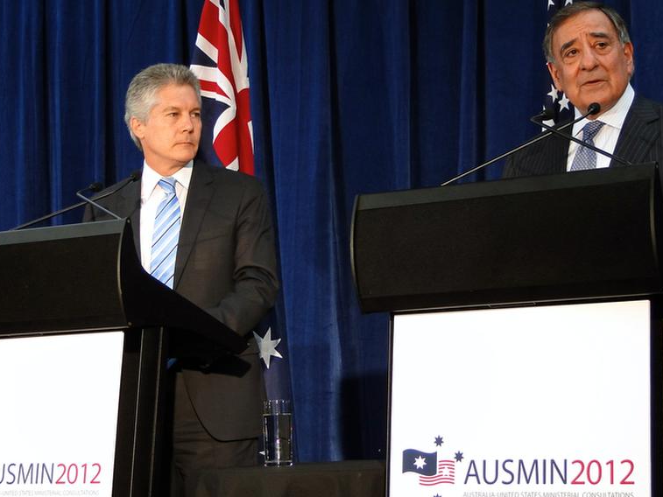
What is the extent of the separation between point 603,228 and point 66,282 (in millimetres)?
1085

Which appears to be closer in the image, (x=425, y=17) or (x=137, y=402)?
(x=137, y=402)

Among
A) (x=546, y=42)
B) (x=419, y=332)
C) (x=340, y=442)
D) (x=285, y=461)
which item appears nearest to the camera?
(x=419, y=332)

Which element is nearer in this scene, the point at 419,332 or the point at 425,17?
the point at 419,332

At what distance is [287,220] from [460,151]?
74 centimetres

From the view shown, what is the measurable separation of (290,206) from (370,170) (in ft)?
1.15

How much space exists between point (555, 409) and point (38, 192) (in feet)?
10.7

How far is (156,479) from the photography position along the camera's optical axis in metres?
2.04

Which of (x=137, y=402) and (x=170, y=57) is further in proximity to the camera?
(x=170, y=57)

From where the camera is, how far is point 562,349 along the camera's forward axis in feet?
5.76

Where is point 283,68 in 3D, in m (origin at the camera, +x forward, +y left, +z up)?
(4.16, 0.20, 0.74)

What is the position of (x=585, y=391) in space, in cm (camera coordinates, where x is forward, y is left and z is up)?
(172, -43, -24)

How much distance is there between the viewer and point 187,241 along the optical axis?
2.94 meters

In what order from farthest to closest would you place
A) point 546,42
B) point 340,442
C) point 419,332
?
point 340,442 → point 546,42 → point 419,332

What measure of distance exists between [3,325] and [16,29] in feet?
9.35

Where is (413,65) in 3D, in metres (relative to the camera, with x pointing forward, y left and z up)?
(4.03, -0.33, 0.73)

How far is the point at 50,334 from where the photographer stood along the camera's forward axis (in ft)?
6.99

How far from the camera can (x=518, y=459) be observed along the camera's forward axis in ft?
5.69

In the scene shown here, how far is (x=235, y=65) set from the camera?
4.18m

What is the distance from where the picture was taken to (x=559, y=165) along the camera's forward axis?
256cm

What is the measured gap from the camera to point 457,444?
5.84 ft

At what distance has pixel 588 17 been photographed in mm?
2765

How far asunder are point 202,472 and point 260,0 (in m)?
2.57
